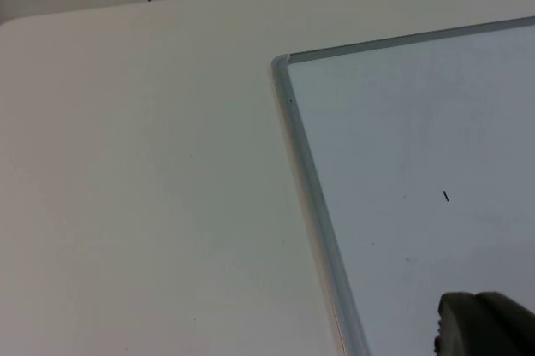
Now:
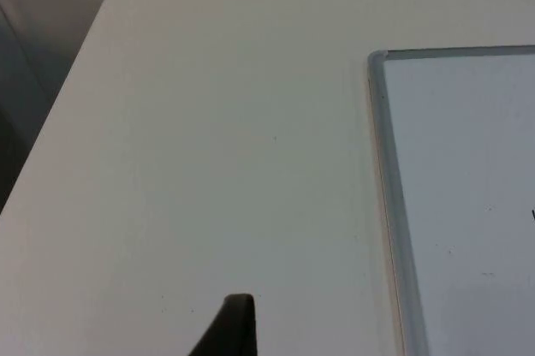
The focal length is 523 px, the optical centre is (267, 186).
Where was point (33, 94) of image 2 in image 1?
out of view
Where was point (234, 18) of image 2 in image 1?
[131, 38]
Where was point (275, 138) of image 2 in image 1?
[190, 155]
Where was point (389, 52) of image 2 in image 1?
[291, 56]
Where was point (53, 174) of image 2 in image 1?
out of view
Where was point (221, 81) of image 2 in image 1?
[126, 104]
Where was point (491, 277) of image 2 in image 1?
[415, 263]
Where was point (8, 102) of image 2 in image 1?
out of view
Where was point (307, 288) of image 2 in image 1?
[242, 304]
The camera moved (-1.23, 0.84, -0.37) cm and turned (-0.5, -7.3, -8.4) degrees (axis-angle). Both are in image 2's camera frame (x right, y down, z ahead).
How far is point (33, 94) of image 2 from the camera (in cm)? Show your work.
Match in image 1: out of view, so can't triangulate
Depth by eye: about 93.2 cm
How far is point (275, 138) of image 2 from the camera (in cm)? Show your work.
Match in image 1: (190, 155)
Lens distortion: small
Corrected for the turn = (190, 155) rotated by (0.5, 7.3, 8.4) degrees = (263, 145)
Parallax in x = 263 - 275 = -12 px
Pixels from centre = 263 - 267 = -4 px
Depth = (focal length * move right - pixels from centre * move ahead) / parallax = (523 * (-1.23) - (-4) * (-0.37)) / (-12) = (-643.29 - 1.48) / (-12) = -644.77 / (-12) = 53.7 cm
